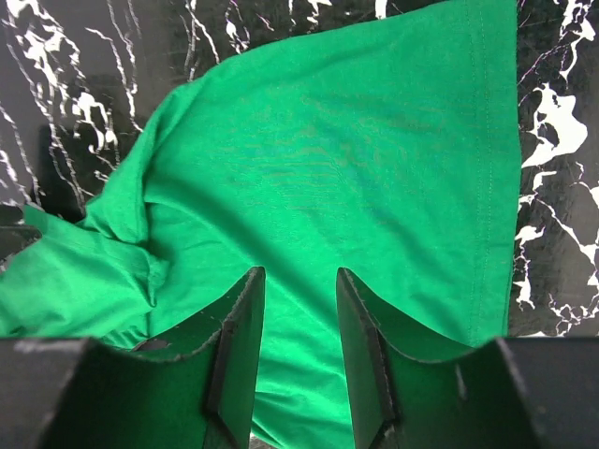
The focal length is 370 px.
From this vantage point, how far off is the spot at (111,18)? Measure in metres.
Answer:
About 0.247 m.
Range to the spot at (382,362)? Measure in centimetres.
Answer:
About 6.9 cm.
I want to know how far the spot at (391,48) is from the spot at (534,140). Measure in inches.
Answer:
About 3.7 in.
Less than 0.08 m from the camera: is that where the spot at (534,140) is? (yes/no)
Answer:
No.
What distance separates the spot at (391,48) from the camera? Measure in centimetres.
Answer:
About 20.1 cm.
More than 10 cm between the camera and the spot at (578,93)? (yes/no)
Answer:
Yes.
